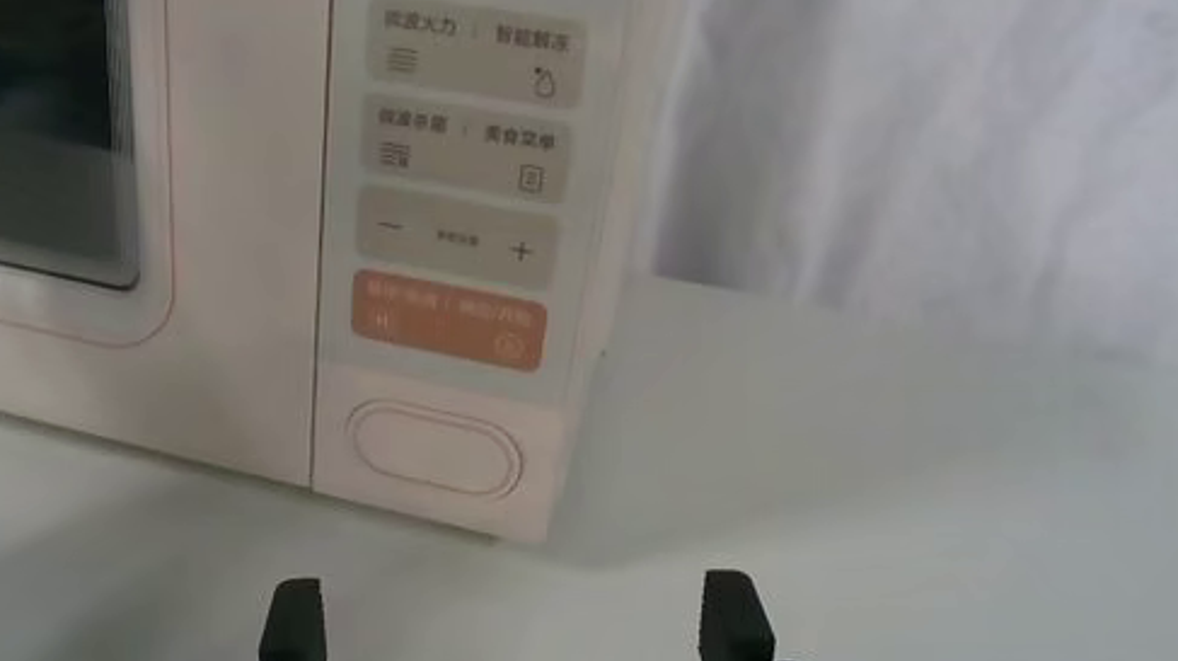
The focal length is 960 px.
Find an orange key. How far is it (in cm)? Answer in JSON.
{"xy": [448, 320], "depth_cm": 28.5}
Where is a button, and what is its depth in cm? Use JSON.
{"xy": [434, 449], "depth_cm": 30.5}
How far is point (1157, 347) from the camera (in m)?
0.589
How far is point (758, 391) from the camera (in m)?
0.447
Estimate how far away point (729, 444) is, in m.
0.404
